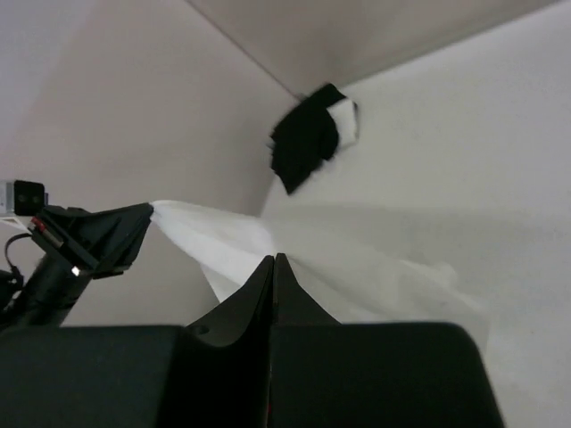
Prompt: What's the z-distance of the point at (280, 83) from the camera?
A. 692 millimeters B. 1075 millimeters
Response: B

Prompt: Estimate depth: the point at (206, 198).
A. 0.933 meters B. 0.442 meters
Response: A

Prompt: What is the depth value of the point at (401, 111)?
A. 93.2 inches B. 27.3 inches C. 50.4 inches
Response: B

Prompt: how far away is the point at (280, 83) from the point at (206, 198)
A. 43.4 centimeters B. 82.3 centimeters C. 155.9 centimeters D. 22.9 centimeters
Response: A

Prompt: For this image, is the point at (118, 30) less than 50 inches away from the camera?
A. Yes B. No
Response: A

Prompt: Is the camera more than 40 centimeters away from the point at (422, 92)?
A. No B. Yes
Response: B

